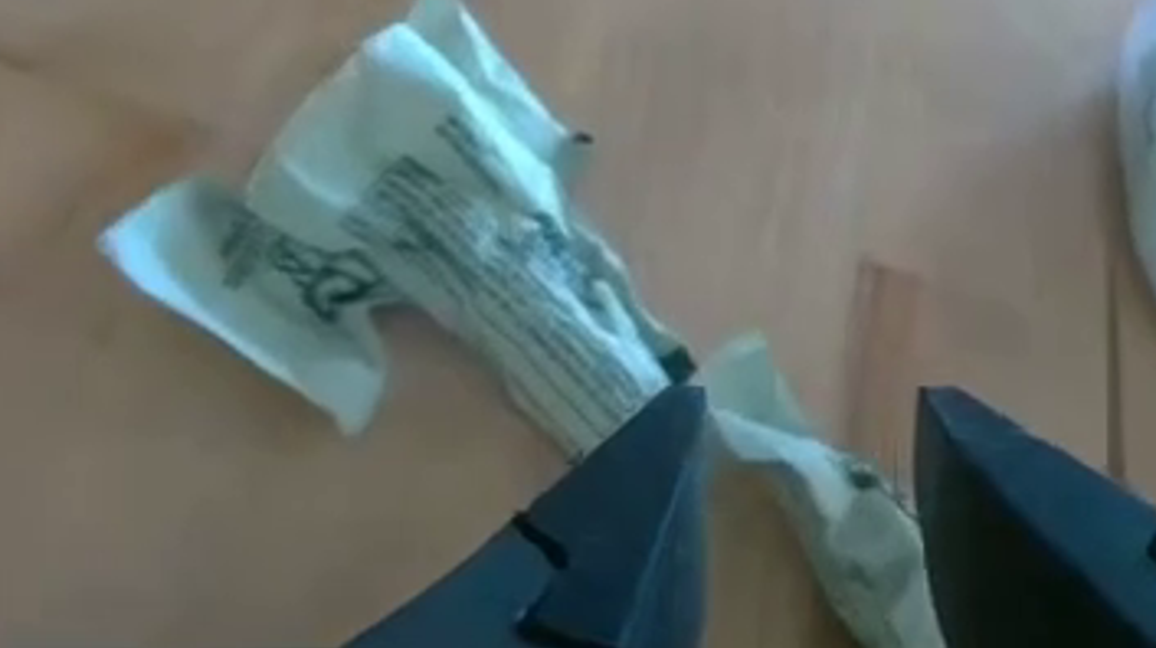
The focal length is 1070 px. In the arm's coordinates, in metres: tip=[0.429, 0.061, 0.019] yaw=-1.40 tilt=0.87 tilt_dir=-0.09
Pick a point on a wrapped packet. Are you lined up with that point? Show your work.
Wrapped packet: at (820, 522)
Going straight down, the gripper lands at: (757, 504)
Offset right in the picture ≈ 0.007 m
Offset up in the picture ≈ -0.002 m
Picture right, in the arm's axes = (cos(yaw), sin(yaw)) = (cos(-1.40), sin(-1.40)) = (0.170, -0.985)
Picture up, in the arm's axes = (-sin(yaw), cos(yaw)) = (0.985, 0.170)
Move = offset right * picture right + offset up * picture up = 0.007 * (0.170, -0.985) + (-0.002) * (0.985, 0.170) = (-0.001, -0.007) m
New position = tip + move = (0.429, 0.061) + (-0.001, -0.007) = (0.428, 0.054) m
Distance to move = sqrt((-0.001)^2 + (-0.007)^2) = 0.007 m
Lined up (within 0.02 m)? 0.007 < 0.02, so yes
